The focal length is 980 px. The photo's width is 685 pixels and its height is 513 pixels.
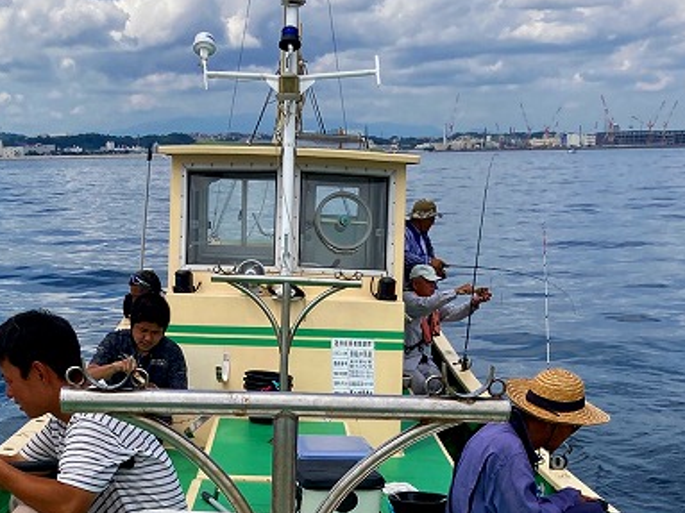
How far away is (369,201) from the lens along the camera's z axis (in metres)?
7.71

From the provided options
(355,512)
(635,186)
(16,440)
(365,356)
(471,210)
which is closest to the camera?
(355,512)

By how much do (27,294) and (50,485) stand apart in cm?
1927

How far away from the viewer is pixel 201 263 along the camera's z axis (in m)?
7.75

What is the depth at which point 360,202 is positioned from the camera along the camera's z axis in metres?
7.72

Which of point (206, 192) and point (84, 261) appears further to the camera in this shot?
point (84, 261)

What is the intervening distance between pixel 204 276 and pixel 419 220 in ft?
6.43

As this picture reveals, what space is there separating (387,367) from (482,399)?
512 centimetres

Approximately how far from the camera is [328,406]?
81.4 inches

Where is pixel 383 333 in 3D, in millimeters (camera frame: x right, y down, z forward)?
(304, 572, 7251)

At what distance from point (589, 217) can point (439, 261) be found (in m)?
32.3

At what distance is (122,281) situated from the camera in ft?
74.4

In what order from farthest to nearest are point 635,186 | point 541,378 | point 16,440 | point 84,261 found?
1. point 635,186
2. point 84,261
3. point 16,440
4. point 541,378

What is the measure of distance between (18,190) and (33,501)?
2602 inches

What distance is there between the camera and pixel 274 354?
23.9 ft

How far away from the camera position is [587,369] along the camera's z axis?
14.8 metres

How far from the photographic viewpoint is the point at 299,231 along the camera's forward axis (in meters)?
7.64

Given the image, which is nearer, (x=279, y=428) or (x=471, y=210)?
(x=279, y=428)

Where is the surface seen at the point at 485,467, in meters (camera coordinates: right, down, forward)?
(0.54, 0.80, 3.71)

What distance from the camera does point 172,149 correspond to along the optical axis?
24.5ft

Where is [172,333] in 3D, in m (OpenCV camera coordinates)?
(-1.28, 0.58, 7.28)

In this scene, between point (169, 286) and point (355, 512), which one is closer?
point (355, 512)

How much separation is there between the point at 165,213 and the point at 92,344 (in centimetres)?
2764
